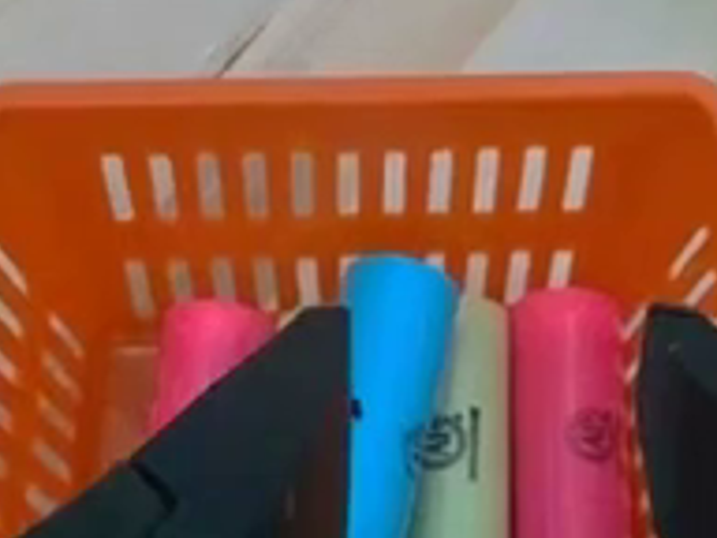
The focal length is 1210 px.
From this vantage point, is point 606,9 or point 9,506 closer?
point 9,506

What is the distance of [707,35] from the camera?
0.247m

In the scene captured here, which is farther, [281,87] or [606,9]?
[606,9]

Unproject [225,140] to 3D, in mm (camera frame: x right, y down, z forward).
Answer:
(-19, -19, 176)

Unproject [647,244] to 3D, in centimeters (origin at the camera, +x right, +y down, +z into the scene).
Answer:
(4.5, -0.4, 18.6)

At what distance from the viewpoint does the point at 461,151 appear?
0.179 m

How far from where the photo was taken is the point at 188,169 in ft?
0.591

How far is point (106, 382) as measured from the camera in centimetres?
20.9

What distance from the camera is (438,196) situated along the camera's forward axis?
7.65 inches

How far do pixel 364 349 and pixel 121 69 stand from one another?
98 millimetres

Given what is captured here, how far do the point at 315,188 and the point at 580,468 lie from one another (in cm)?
5.8

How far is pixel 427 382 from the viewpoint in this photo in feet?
0.588

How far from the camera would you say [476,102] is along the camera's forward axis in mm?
172

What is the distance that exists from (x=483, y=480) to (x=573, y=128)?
0.054 metres

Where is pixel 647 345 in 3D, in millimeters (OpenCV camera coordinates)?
(26, 7, 108)

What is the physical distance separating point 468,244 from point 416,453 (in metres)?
0.037

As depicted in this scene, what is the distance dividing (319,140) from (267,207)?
0.061 feet

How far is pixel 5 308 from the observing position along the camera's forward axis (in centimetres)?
17.6

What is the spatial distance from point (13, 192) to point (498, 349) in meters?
0.078

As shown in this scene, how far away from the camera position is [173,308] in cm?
20.1
